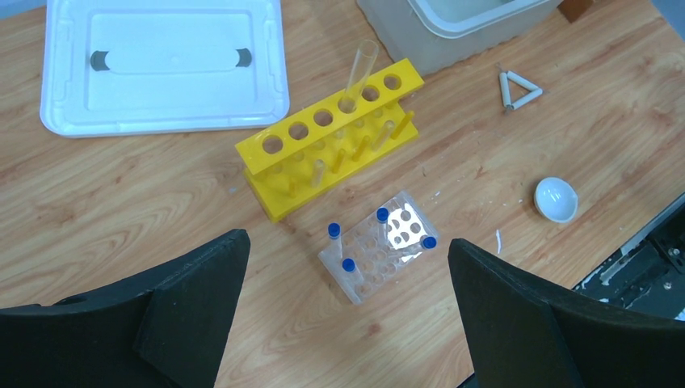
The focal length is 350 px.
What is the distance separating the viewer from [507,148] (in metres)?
0.517

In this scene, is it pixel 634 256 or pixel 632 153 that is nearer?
pixel 634 256

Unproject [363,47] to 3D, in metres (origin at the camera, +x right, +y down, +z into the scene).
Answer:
(0.013, -0.131, 0.303)

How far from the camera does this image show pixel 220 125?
45.0 cm

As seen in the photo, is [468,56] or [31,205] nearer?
[31,205]

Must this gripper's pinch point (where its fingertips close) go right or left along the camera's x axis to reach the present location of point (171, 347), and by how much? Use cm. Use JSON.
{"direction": "left", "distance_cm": 4.4}

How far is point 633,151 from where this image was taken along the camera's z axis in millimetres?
552

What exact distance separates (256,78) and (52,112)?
24.7cm

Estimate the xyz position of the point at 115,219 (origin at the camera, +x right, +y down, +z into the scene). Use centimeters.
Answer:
(-27.7, 2.6, 41.0)

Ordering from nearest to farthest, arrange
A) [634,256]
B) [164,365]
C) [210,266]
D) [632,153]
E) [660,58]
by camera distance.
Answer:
1. [164,365]
2. [210,266]
3. [634,256]
4. [632,153]
5. [660,58]

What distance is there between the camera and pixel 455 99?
1.716 ft

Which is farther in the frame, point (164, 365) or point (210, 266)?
point (210, 266)

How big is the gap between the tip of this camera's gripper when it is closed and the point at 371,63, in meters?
0.213

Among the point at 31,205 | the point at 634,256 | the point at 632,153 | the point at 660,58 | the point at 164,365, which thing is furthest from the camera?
the point at 660,58

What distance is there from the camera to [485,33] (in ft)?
1.438

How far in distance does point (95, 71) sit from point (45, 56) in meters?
0.055

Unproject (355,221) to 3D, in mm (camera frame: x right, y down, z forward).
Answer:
(8, 32, 456)

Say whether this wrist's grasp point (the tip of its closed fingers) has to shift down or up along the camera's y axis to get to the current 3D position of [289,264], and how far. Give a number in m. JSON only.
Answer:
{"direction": "down", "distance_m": 0.064}

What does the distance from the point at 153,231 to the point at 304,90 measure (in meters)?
0.267

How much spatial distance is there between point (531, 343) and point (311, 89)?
46.0 cm

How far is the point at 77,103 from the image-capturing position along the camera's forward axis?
1.406 ft

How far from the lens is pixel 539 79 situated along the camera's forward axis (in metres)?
0.557

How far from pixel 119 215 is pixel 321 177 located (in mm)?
246

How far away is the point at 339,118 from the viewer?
386 millimetres

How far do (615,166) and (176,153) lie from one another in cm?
64.3

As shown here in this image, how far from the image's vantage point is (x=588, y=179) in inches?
20.71

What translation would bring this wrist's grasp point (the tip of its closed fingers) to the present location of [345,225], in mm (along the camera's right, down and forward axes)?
(-4, 18, 302)
